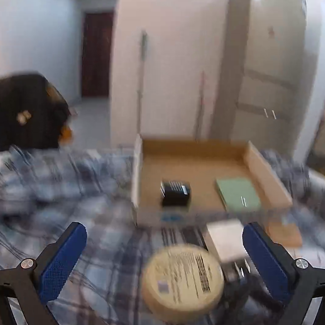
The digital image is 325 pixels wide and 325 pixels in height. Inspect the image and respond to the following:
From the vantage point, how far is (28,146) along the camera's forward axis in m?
1.127

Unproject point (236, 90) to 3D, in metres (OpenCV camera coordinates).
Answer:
(0.519, -0.510, 1.192)

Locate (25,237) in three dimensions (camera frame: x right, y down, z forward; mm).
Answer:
(-183, 98, 186)

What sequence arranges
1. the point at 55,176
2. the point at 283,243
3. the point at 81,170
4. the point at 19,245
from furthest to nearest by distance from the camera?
the point at 81,170
the point at 55,176
the point at 283,243
the point at 19,245

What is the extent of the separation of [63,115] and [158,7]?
1.182 meters

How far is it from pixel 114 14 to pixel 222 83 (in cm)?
337.1

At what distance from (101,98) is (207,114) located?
10.320 feet

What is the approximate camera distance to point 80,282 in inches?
5.53

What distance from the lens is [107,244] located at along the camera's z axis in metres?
0.206

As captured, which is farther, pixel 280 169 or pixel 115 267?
pixel 280 169

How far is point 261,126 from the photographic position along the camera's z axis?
126.6cm

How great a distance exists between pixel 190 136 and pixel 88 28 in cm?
358.4

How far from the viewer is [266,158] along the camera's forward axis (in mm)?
444

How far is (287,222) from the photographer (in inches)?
9.98

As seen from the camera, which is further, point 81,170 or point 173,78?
point 173,78

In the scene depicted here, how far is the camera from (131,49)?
4.483 feet

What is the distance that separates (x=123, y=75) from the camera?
1478 mm
